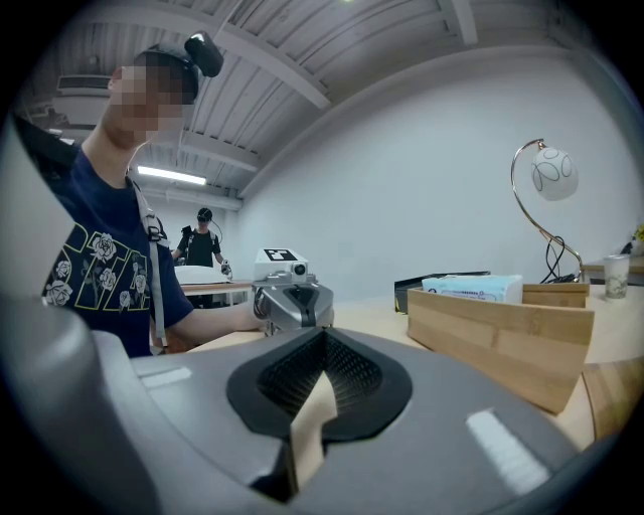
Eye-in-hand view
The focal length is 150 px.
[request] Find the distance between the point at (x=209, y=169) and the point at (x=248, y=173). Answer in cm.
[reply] 88.0 cm
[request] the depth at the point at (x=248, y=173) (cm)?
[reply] 294.4 cm
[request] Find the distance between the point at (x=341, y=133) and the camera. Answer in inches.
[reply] 55.1 in
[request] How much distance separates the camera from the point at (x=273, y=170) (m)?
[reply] 2.313 m
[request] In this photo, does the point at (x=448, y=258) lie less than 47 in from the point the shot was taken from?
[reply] yes
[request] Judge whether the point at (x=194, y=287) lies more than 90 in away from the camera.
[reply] no
